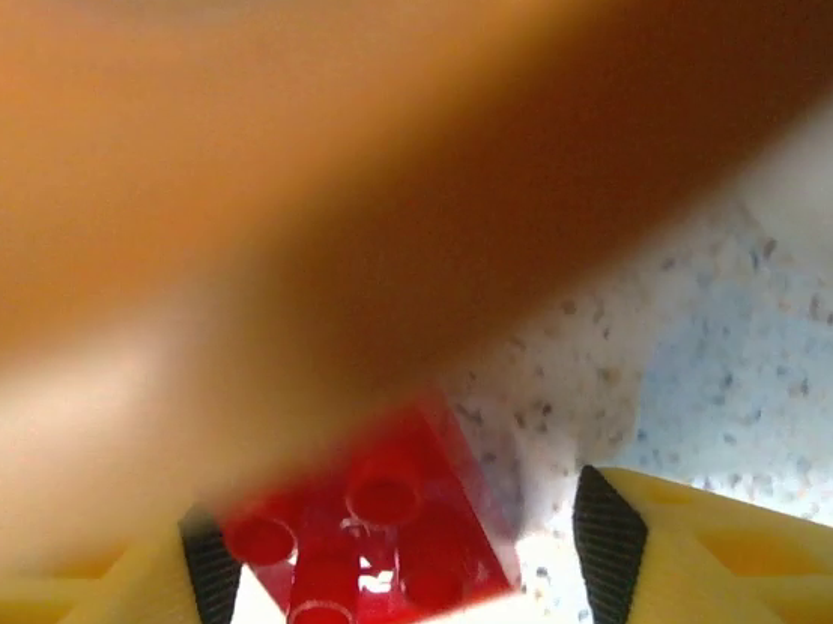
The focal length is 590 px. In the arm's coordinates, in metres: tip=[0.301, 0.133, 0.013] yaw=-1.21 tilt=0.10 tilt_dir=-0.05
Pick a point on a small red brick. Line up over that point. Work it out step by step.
Small red brick: pixel (369, 528)
Spot straight below the gripper: (410, 496)
Error right in the image ≈ -0.007 m
Error up in the image ≈ 0.002 m
Image right, in the arm's axes = (cos(yaw), sin(yaw)) = (cos(-1.21), sin(-1.21)) = (0.353, -0.936)
Image up, in the arm's axes = (-sin(yaw), cos(yaw)) = (0.936, 0.353)
Move = error right · image right + error up · image up = -0.007 · (0.353, -0.936) + 0.002 · (0.936, 0.353) = (-0.001, 0.007) m
Goal = tip + move = (0.301, 0.133) + (-0.001, 0.007) = (0.300, 0.140) m
Length of the move = √((-0.001)² + 0.007²) = 0.007 m
Lined up before the move (within 0.02 m)? 0.007 < 0.02, so yes
